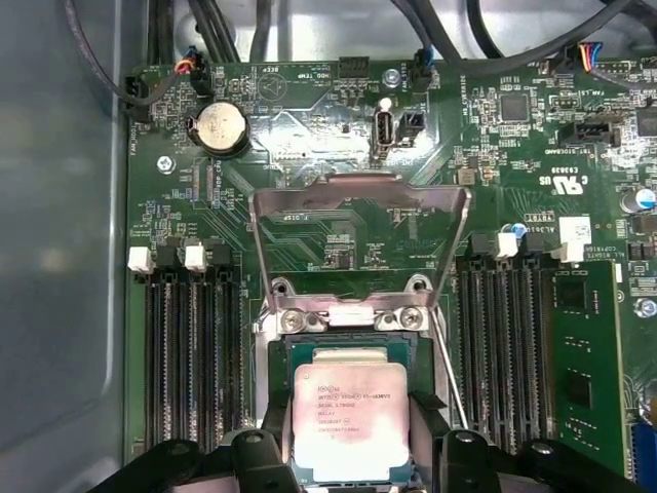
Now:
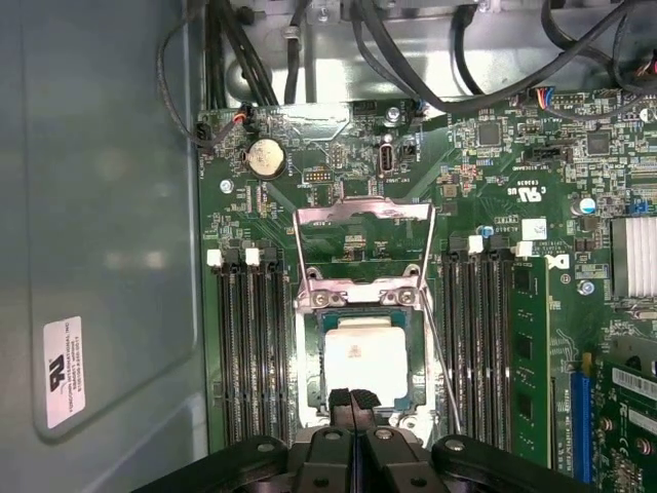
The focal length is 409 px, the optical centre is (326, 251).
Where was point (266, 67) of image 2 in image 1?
[228, 22]
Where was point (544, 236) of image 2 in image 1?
[588, 240]
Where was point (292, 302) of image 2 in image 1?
[251, 325]
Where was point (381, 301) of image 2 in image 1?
[375, 325]
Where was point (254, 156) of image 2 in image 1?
[204, 124]
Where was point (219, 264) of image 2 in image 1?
[146, 268]
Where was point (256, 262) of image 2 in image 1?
[200, 266]
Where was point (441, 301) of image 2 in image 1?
[457, 325]
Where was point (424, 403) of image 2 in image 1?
hidden
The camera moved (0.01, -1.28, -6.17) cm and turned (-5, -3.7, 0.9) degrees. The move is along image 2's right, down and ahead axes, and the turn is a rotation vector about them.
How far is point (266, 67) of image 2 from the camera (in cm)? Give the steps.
In image 1: (228, 22)
Lens distortion: small
With the camera's turn undone = (228, 22) rotated by (5, 3.7, -0.9) degrees = (247, -22)
Parallax in y = -22 - 67 = -89 px
Pixels from centre = -22 - 251 = -273 px
Depth = (focal length * move down - pixels from centre * move ahead) / parallax = (409 * (-1.28) - (-273) * (-6.17)) / (-89) = (-523.52 - 1684.41) / (-89) = -2207.93 / (-89) = 24.8 cm
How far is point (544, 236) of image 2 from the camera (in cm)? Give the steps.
In image 1: (588, 240)
Lens distortion: small
With the camera's turn undone = (588, 240) rotated by (5, 3.7, -0.9) degrees = (628, 198)
Parallax in x = 628 - 544 = 84 px
Pixels from centre = 628 - 326 = 302 px
Depth = (focal length * move right - pixels from centre * move ahead) / parallax = (409 * 0.01 - 302 * (-6.17)) / 84 = (4.09 - (-1863.34)) / 84 = 1867.43 / 84 = 22.2 cm
